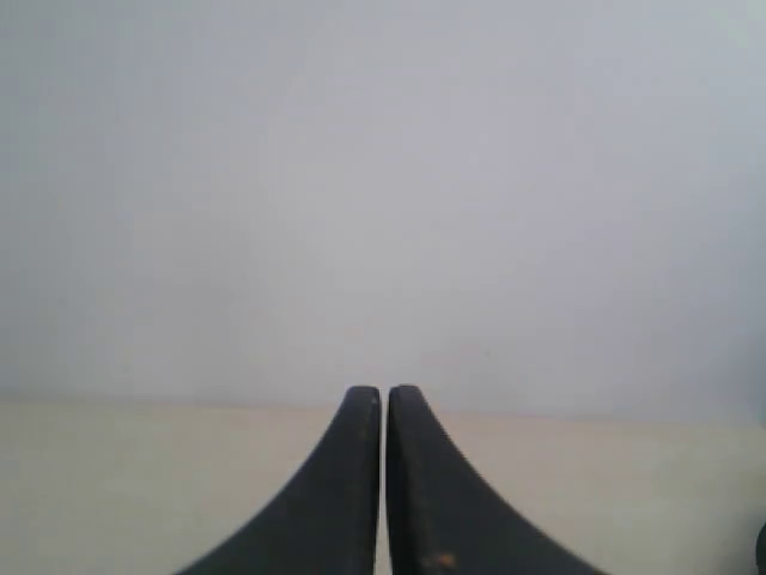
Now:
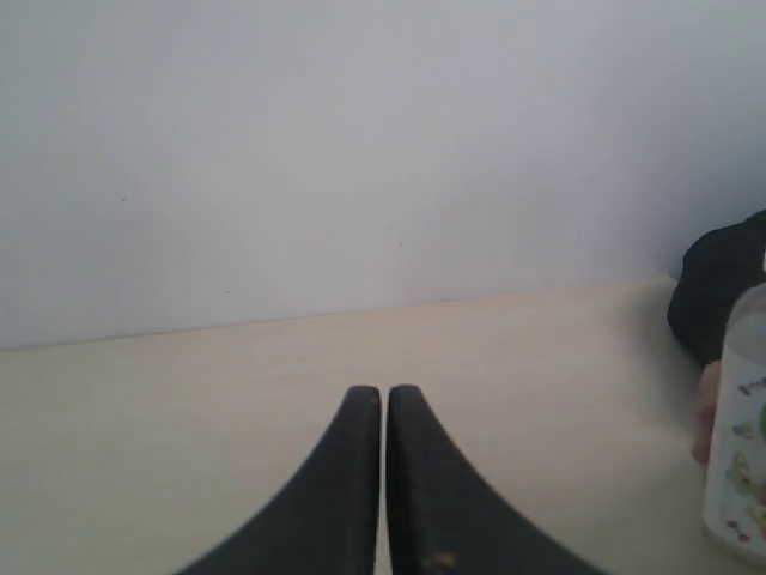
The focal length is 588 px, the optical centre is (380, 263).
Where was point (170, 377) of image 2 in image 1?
[255, 450]
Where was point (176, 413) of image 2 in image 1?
[258, 489]
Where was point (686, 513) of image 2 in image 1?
out of view
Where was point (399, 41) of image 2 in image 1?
[506, 170]
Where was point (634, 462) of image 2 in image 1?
out of view
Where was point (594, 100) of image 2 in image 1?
[692, 242]
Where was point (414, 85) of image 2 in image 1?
[516, 210]
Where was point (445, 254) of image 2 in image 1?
[526, 367]
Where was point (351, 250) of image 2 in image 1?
[435, 351]
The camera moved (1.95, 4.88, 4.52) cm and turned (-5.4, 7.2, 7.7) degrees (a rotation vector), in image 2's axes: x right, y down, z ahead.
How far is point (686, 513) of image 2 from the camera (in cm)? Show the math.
In image 1: out of view, so can't triangulate
Estimated depth ≈ 39.0 cm
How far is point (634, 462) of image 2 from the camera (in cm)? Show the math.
In image 1: out of view, so can't triangulate
Estimated depth ≈ 43.6 cm
